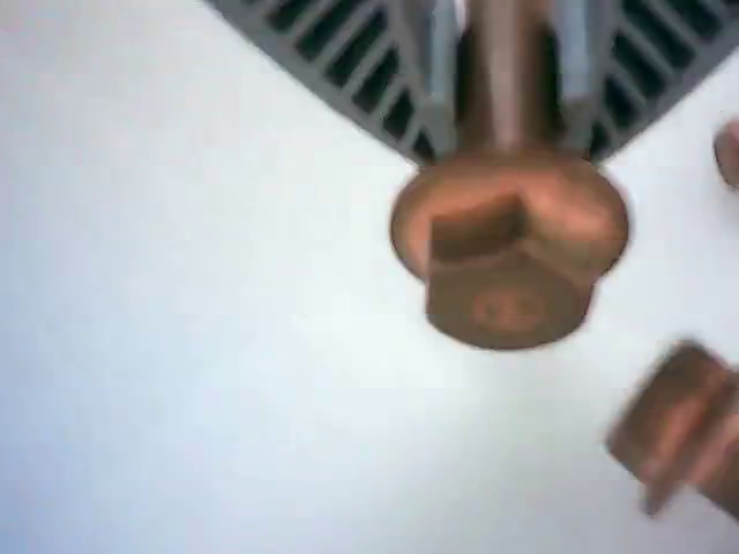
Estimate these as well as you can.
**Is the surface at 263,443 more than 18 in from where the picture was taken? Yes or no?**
no

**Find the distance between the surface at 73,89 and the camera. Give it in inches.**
approximately 5.6 in

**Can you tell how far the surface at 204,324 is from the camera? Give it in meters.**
approximately 0.179 m

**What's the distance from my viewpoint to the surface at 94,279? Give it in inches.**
approximately 6.8 in

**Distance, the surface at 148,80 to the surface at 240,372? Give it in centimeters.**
approximately 10.1 cm

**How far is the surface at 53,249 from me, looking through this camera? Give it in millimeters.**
approximately 167 mm

